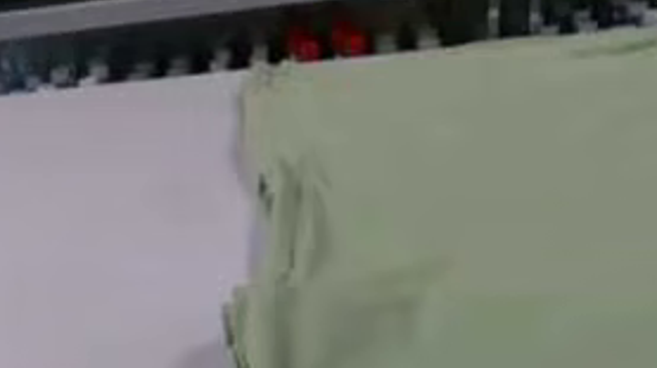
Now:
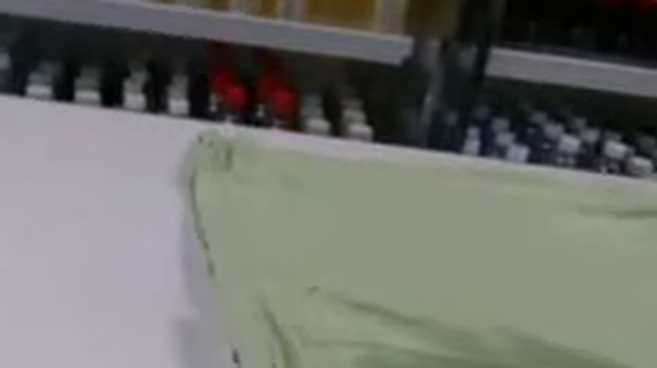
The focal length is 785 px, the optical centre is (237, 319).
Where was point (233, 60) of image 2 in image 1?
[306, 20]
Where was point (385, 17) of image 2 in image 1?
out of view
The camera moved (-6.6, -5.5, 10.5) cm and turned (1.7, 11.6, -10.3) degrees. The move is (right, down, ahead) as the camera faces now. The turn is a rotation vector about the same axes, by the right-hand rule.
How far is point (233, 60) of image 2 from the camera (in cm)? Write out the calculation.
Match in image 1: (306, 20)
Lens distortion: small
With the camera's turn undone = (306, 20) rotated by (-1.7, -11.6, 10.3) degrees = (197, 50)
Parallax in x = 197 − 233 = -36 px
Pixels from centre = 197 − 237 = -40 px
Depth = (focal length × move right − pixels from centre × move ahead) ÷ parallax = (785 × (-6.6) − (-40) × 10.5) ÷ (-36) = (-5181 − (-420)) ÷ (-36) = -4761 ÷ (-36) = 132.2 cm
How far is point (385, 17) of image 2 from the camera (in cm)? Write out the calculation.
Match in image 1: out of view, so can't triangulate
Estimated depth ≈ 117.3 cm
